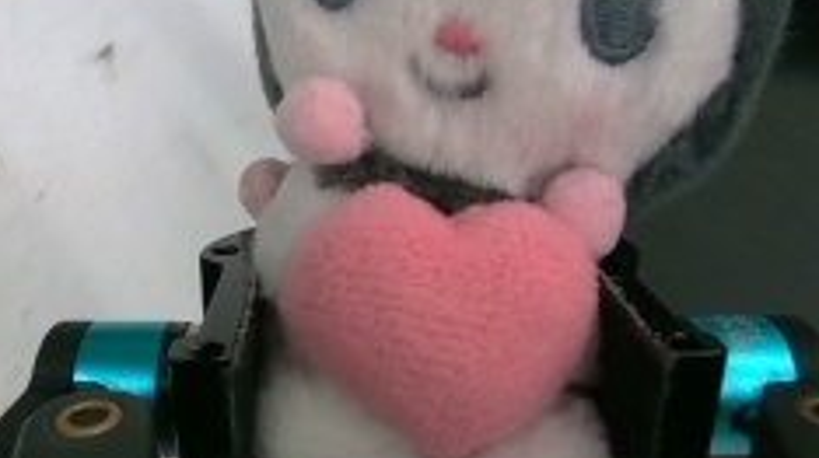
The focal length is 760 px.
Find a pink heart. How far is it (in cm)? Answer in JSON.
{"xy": [439, 305], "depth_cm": 7.4}
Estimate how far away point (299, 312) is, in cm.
7.9
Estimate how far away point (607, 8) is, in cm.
7.2
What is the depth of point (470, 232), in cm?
7.7
